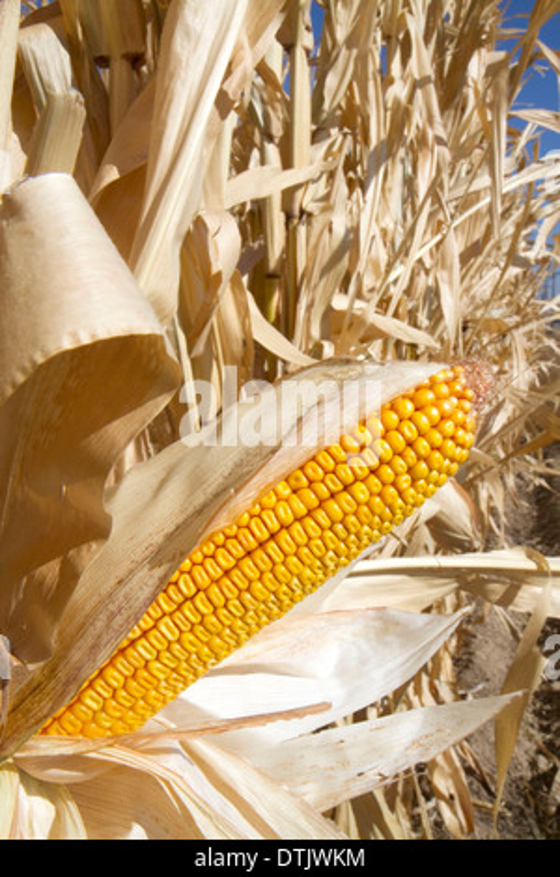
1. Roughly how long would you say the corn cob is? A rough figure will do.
approximately 17 centimeters
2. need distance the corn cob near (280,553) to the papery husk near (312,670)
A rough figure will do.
approximately 8 centimeters
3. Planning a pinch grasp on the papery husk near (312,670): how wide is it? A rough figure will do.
approximately 4 centimeters
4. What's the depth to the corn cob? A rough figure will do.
approximately 27 centimeters
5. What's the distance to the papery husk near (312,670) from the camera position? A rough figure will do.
approximately 33 centimeters
